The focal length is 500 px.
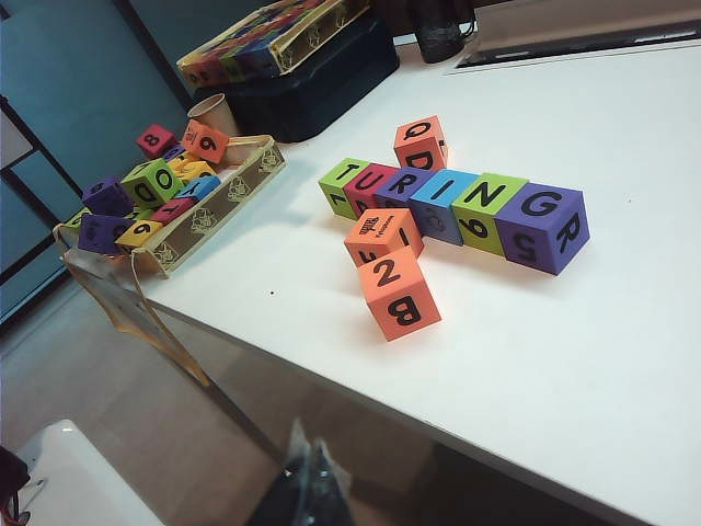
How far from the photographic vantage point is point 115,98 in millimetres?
2802

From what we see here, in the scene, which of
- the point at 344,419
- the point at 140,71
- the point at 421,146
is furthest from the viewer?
the point at 140,71

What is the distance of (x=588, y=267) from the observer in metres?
0.40

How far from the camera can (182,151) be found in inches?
35.31

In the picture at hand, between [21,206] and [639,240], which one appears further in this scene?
[21,206]

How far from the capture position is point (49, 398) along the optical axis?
2101mm

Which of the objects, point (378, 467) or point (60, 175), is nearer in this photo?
point (378, 467)

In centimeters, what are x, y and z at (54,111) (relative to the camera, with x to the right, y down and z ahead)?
(-158.3, -78.5, 261.6)

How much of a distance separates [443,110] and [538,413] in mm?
500

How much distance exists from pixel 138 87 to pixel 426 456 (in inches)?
103.59

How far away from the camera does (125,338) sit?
2207 millimetres

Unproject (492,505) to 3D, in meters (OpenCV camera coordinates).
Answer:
(0.291, 0.525, 1.076)

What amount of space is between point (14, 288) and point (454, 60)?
9.101ft

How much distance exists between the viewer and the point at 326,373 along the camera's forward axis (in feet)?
1.41

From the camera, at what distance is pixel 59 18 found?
253.3cm

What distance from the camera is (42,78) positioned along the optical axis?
254.5 centimetres

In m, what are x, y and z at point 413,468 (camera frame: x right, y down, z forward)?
(0.137, 0.501, 1.209)

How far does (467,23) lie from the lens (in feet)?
2.84

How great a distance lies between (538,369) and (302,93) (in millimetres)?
602

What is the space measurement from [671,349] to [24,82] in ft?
9.91

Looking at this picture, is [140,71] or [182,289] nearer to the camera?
[182,289]

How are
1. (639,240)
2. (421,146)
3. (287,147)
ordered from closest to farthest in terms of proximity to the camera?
(639,240)
(421,146)
(287,147)

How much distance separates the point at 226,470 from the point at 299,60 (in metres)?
1.14
